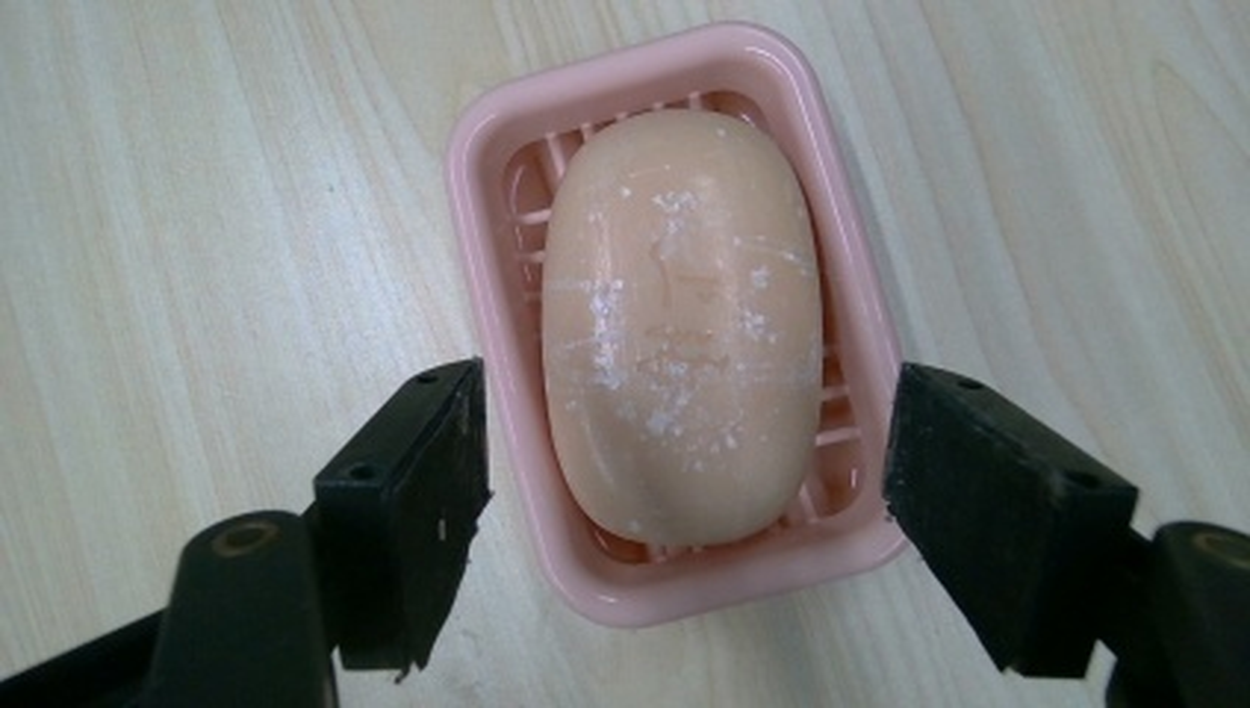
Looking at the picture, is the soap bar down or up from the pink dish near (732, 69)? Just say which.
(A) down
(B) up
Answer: (A) down
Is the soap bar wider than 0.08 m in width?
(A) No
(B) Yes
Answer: (A) No
